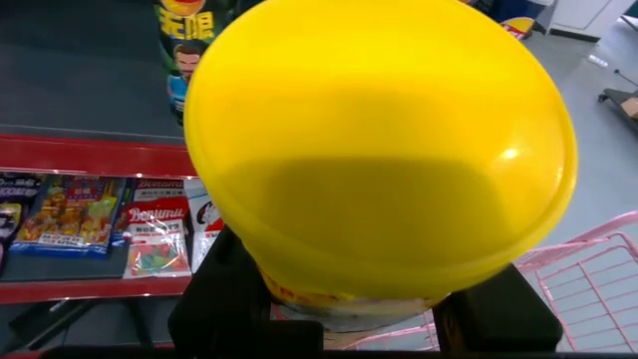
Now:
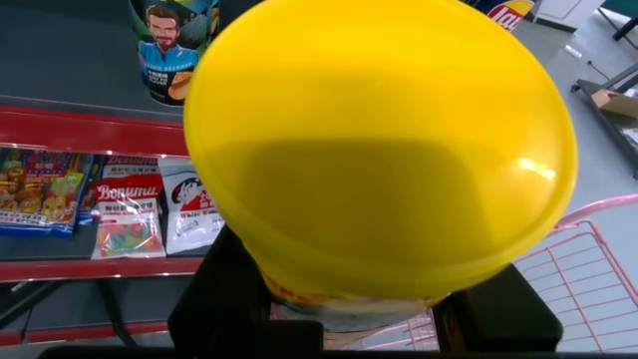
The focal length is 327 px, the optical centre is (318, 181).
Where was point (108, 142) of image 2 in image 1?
[139, 166]
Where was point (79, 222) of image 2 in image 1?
[112, 244]
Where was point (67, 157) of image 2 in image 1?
[102, 182]
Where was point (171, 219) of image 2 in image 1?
[197, 239]
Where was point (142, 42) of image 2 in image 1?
[170, 76]
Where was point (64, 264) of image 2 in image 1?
[98, 283]
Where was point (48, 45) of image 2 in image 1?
[90, 83]
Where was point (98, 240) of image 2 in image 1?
[129, 260]
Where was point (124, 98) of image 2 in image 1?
[154, 126]
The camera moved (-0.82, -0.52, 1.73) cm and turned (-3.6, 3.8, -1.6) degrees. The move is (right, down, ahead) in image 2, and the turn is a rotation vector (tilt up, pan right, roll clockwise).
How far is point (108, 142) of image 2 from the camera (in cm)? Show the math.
Same point in image 1: (139, 166)
Lens distortion: small
Without the rotation = (139, 166) rotated by (3.6, -3.8, 1.6) degrees = (109, 139)
Disparity in y = 139 − 142 = -3 px, too small to triangulate
Estimated depth ≈ 32.9 cm
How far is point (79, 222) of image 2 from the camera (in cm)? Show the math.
Same point in image 1: (112, 244)
Lens distortion: small
Without the rotation = (112, 244) rotated by (3.6, -3.8, 1.6) degrees = (81, 219)
Disparity in y = 219 − 222 = -3 px, too small to triangulate
Estimated depth ≈ 63.2 cm
